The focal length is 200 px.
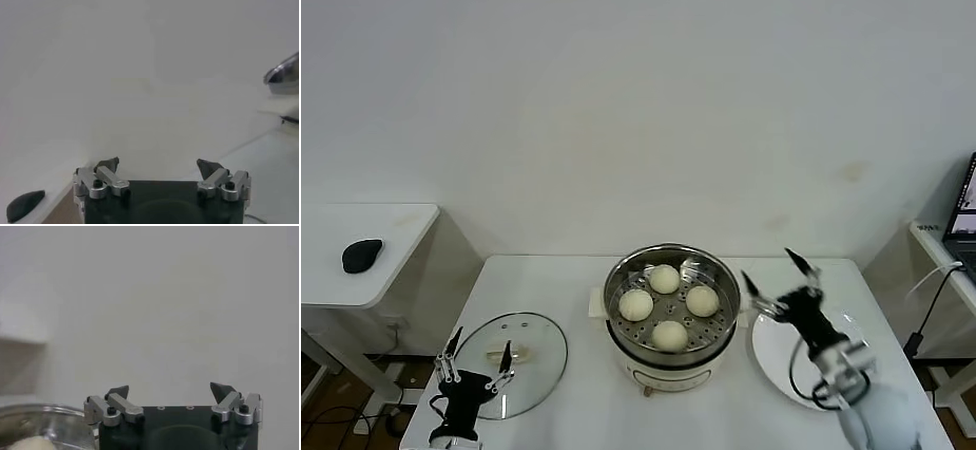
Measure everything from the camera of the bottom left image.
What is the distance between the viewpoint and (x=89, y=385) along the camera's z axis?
71.6cm

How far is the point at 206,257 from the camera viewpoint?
0.605 m

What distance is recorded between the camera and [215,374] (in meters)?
0.545

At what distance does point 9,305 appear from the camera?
3.268 ft

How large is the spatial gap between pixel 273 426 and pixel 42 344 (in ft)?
2.894

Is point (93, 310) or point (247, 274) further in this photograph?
point (93, 310)

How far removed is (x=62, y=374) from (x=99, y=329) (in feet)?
0.810

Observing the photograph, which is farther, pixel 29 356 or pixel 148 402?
pixel 29 356

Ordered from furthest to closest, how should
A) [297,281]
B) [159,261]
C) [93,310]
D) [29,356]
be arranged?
[29,356], [93,310], [159,261], [297,281]

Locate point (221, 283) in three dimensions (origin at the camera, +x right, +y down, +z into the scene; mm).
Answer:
(208, -158, 571)

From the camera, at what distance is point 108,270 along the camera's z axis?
754mm

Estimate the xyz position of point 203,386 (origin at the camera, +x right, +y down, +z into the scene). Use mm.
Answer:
(149, 135, 548)

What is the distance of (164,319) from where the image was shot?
61.9cm

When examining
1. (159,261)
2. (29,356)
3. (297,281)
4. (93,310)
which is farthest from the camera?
(29,356)

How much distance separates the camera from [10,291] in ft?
3.282

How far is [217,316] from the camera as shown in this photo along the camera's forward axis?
561 mm

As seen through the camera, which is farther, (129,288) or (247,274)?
(129,288)

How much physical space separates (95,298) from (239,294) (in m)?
0.506

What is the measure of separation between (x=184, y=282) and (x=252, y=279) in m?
0.197

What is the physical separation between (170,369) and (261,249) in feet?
1.379

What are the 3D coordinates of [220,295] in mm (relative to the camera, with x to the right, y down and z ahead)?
(203, -123, 567)

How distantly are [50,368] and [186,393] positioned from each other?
1.892 ft

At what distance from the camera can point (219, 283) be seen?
1.884 feet
